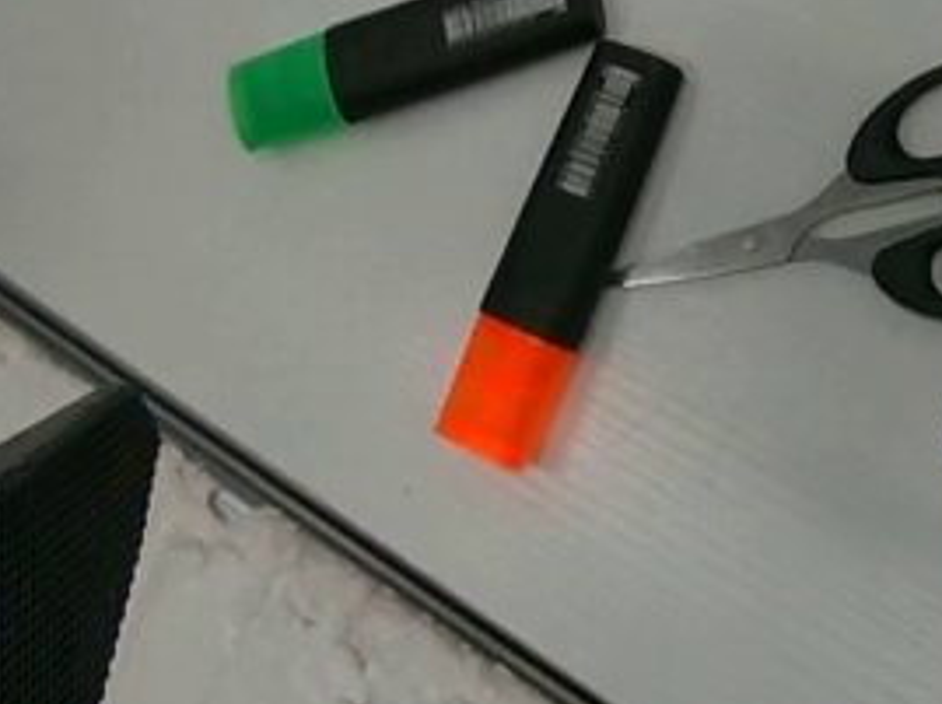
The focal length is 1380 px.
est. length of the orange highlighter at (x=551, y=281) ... 10.3 centimeters
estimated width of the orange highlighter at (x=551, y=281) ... 2.5 centimeters
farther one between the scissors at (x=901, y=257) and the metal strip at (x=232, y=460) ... the metal strip
